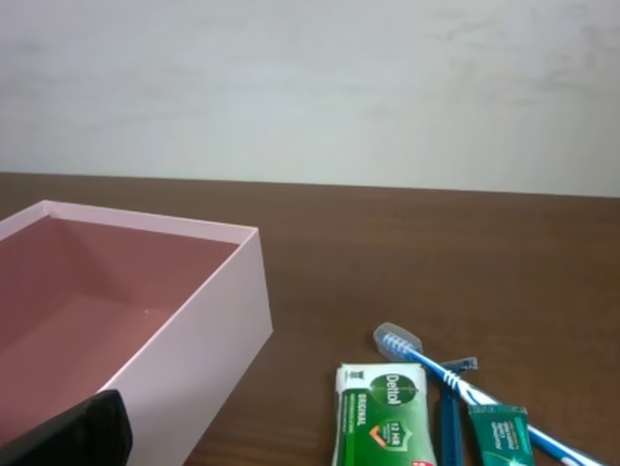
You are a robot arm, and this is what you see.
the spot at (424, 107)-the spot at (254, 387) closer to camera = the spot at (254, 387)
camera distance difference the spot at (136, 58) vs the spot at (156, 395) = 36.8 cm
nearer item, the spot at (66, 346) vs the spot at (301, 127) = the spot at (66, 346)
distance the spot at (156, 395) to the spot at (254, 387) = 8.9 cm
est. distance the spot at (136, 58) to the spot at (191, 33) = 8.3 cm
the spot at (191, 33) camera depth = 59.6 cm
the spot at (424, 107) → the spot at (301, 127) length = 15.6 cm
